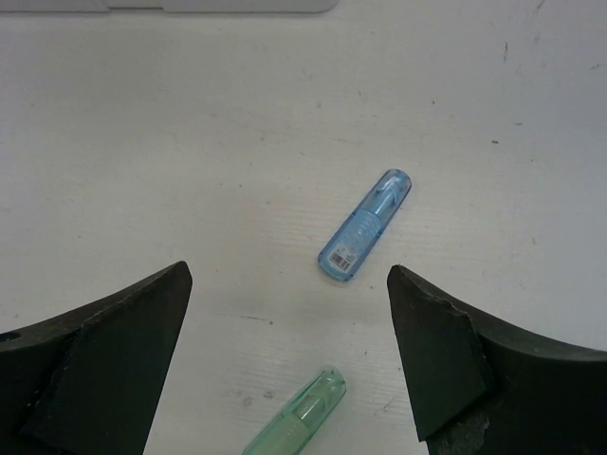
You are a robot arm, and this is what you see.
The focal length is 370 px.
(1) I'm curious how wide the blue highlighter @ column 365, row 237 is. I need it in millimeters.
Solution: 24 mm
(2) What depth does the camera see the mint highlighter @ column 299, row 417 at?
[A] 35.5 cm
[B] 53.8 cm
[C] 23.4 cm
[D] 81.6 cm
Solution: C
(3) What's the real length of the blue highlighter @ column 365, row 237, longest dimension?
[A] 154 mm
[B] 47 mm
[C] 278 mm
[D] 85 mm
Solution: D
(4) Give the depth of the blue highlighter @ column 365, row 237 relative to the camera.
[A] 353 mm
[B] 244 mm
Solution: B
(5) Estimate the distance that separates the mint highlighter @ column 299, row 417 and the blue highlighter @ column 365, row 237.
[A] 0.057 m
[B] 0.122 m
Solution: B
